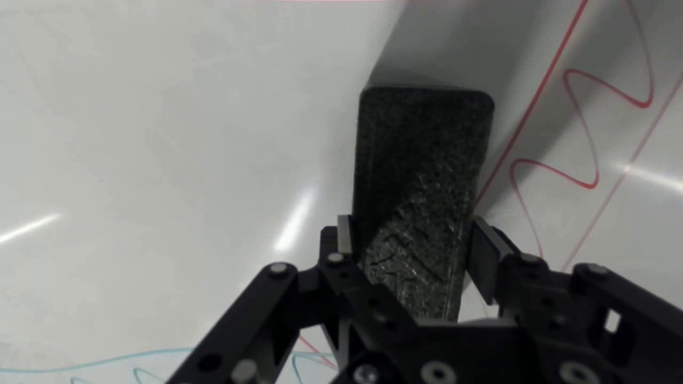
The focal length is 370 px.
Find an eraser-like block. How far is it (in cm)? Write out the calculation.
Location: (423, 141)
Edge pixels: (353, 193), (472, 206)
Span in the image = √((472 - 353)² + (206 - 193)²) = 120 px
Actual span ≈ 4.9 cm
Distance from the camera = focal length · actual span / span in the image = 370 · 4.9 / 120 = 15.1 cm
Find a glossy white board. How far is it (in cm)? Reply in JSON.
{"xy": [187, 134], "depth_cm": 18.5}
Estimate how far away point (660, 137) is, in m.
0.167
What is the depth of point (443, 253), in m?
0.153
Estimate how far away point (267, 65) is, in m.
0.170
